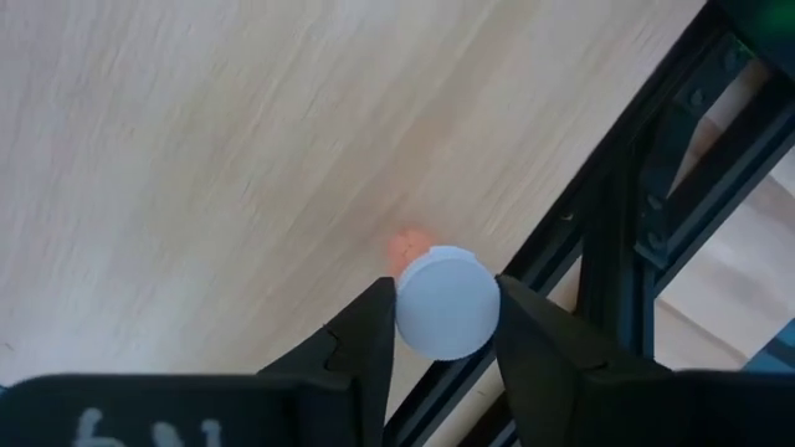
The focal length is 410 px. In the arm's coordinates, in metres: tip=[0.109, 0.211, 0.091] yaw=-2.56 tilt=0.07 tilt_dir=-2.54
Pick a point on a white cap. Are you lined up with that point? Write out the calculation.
White cap: at (449, 291)
Going straight down, the gripper lands at: (441, 295)
Offset right in the picture ≈ -0.001 m
Offset up in the picture ≈ 0.006 m
Picture right, in the arm's axes = (cos(yaw), sin(yaw)) = (cos(-2.56), sin(-2.56)) = (-0.836, -0.549)
Picture up, in the arm's axes = (-sin(yaw), cos(yaw)) = (0.549, -0.836)
Move = offset right × picture right + offset up × picture up = -0.001 × (-0.836, -0.549) + 0.006 × (0.549, -0.836) = (0.004, -0.004) m
Target = tip + move = (0.109, 0.211) + (0.004, -0.004) = (0.113, 0.207) m
Length of the move = √(0.004² + (-0.004)²) = 0.006 m
Lined up (within 0.02 m)? 0.006 < 0.02, so yes
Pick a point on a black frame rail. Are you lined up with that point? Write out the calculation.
Black frame rail: at (636, 225)
Going straight down, the gripper lands at: (441, 295)
Offset right in the picture ≈ 0.085 m
Offset up in the picture ≈ 0.000 m
Picture right, in the arm's axes = (cos(yaw), sin(yaw)) = (cos(-2.56), sin(-2.56)) = (-0.836, -0.549)
Picture up, in the arm's axes = (-sin(yaw), cos(yaw)) = (0.549, -0.836)
Move = offset right × picture right + offset up × picture up = 0.085 × (-0.836, -0.549) + 0.000 × (0.549, -0.836) = (-0.071, -0.047) m
Target = tip + move = (0.109, 0.211) + (-0.071, -0.047) = (0.038, 0.164) m
Length of the move = √((-0.071)² + (-0.047)²) = 0.085 m
Lined up (within 0.02 m)? 0.085 ≥ 0.02, so no
